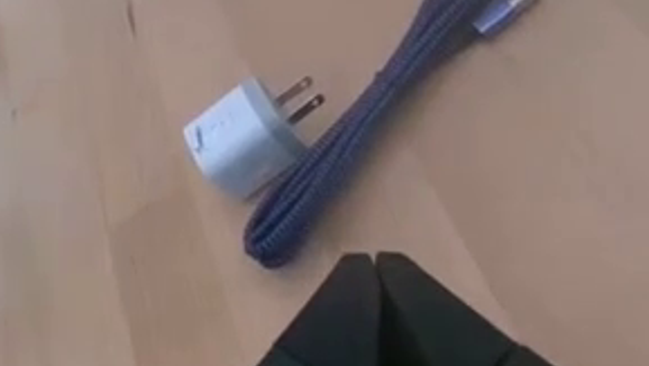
Prompt: Which would the camera see as farther away: the spot at pixel [609, 171] or the spot at pixel [84, 288]?
Response: The spot at pixel [84, 288]

Prompt: Which would the camera see as farther away: the spot at pixel [580, 95] or the spot at pixel [14, 133]?
Response: The spot at pixel [14, 133]

Prompt: Which would the camera see as farther away: the white charger cube @ [243, 138] or the spot at pixel [122, 156]?
Response: The spot at pixel [122, 156]

Prompt: Checking: how far is the spot at pixel [609, 171] from the white charger cube @ [243, 138] (cm)? No need to be exact.
Response: 13 cm

